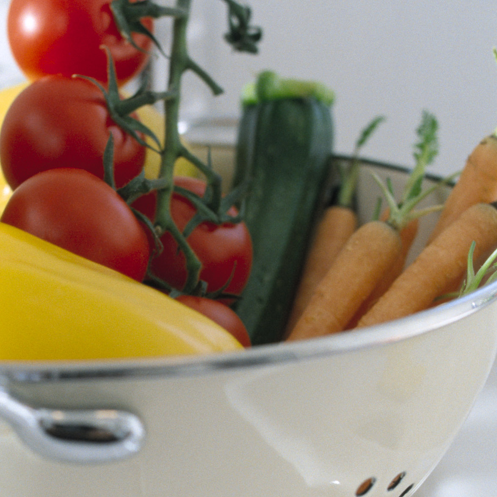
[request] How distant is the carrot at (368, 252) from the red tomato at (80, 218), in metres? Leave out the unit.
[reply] 0.137
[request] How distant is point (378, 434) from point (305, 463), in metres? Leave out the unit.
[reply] 0.024
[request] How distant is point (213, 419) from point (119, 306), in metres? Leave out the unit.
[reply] 0.047
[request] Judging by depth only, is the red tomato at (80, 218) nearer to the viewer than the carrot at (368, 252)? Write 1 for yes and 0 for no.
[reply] 1
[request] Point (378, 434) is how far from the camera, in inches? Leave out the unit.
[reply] 16.6
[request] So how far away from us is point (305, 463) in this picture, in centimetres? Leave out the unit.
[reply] 41.2
